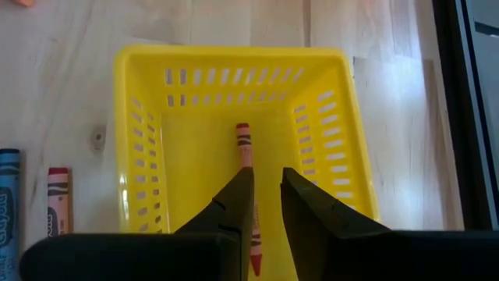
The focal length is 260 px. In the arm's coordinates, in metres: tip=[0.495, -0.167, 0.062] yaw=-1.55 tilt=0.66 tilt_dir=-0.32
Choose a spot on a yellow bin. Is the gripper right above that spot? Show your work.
Yellow bin: at (140, 156)
Spot straight below the gripper: (241, 190)
Gap right in the picture ≈ -0.056 m
Gap up in the picture ≈ 0.011 m
Picture right, in the arm's axes = (cos(yaw), sin(yaw)) = (cos(-1.55), sin(-1.55)) = (0.021, -1.000)
Picture up, in the arm's axes = (-sin(yaw), cos(yaw)) = (1.000, 0.021)
Move = gap right · picture right + gap up · picture up = -0.056 · (0.021, -1.000) + 0.011 · (1.000, 0.021) = (0.010, 0.056) m
New position = tip + move = (0.495, -0.167) + (0.010, 0.056) = (0.505, -0.111) m
Distance to move = √(0.010² + 0.056²) = 0.057 m
Lined up (within 0.02 m)? 0.057 ≥ 0.02, so no
